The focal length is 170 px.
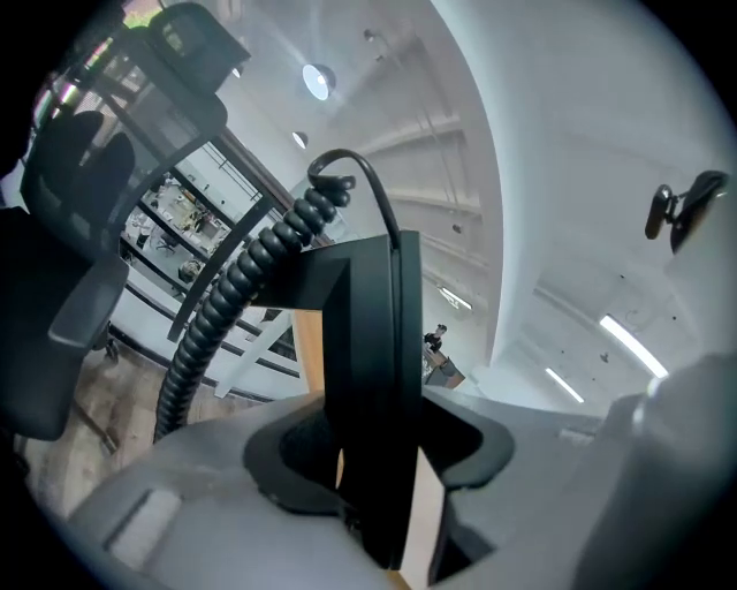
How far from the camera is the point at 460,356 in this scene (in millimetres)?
5291

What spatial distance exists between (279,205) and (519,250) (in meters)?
2.300

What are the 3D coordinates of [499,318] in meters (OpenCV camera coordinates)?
(1.968, 0.301, 2.401)

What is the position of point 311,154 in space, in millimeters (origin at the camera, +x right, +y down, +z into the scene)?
(-1969, -4512, 4314)

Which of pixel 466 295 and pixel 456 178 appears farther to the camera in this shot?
pixel 466 295

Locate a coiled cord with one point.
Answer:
(230,300)

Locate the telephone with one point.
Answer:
[369, 382]

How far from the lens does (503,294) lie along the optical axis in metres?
1.966

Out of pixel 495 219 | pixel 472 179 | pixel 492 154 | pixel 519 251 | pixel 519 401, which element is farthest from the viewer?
pixel 519 401

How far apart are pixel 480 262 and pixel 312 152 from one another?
585.8cm

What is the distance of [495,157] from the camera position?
0.799m

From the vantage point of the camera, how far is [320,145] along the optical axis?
13.790 feet

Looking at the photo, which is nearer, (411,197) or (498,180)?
(498,180)

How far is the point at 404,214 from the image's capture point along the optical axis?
5.443 meters

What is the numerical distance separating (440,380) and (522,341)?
4179 mm

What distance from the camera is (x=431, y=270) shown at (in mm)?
6532

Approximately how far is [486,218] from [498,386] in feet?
16.621

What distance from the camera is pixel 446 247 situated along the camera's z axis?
472.0 centimetres

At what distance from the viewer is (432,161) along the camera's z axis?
2998 mm
